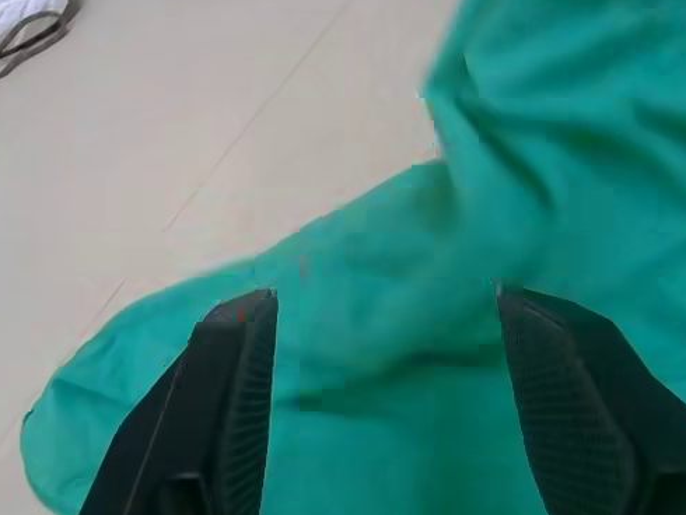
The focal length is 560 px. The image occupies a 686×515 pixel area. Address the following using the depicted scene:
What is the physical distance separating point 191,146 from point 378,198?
0.431 feet

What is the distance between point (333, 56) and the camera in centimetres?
32.0

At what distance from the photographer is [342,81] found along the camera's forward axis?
0.30 meters

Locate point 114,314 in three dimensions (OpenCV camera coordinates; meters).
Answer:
(-0.100, 0.025, 0.241)

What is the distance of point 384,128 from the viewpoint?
0.27 metres

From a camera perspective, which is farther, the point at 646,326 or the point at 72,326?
the point at 72,326

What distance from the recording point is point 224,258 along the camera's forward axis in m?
0.25

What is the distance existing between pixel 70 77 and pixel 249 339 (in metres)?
0.37

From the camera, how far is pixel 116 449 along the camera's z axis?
0.07 m

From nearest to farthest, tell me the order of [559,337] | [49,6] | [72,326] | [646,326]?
[559,337], [646,326], [72,326], [49,6]

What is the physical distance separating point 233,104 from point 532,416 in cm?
27.1

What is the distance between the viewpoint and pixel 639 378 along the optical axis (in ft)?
0.22

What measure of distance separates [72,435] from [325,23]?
270 mm

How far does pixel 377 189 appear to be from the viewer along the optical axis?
233 mm

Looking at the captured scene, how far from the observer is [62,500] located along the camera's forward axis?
184 millimetres

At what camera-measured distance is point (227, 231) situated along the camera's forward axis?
0.844 feet

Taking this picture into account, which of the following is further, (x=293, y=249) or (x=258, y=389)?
(x=293, y=249)

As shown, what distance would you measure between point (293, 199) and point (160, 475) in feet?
0.67

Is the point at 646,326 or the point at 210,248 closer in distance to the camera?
the point at 646,326

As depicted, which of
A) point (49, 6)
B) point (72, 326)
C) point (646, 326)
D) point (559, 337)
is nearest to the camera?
point (559, 337)

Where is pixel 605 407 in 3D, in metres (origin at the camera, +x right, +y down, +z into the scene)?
(0.031, 0.018, 0.064)

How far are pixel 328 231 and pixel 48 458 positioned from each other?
132mm

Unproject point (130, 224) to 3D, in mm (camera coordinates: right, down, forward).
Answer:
(-106, -16, 276)
